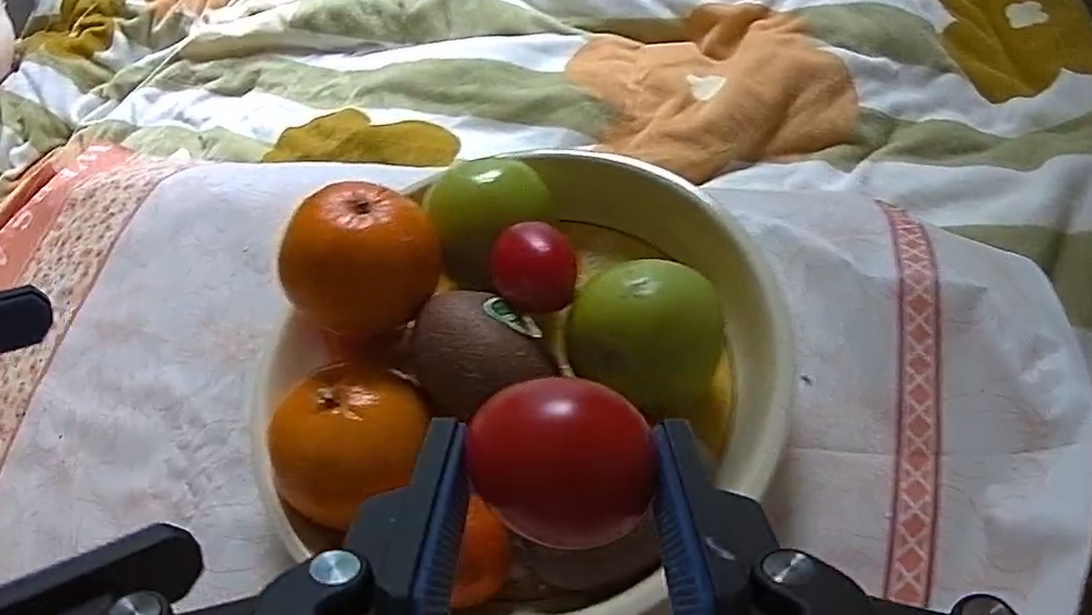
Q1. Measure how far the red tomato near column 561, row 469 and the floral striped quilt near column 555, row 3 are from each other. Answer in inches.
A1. 27.7 in

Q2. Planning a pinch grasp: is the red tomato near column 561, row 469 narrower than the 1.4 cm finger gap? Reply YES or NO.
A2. NO

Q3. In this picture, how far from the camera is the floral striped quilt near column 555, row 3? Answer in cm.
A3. 72.1 cm

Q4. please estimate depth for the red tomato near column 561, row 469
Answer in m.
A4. 0.102 m

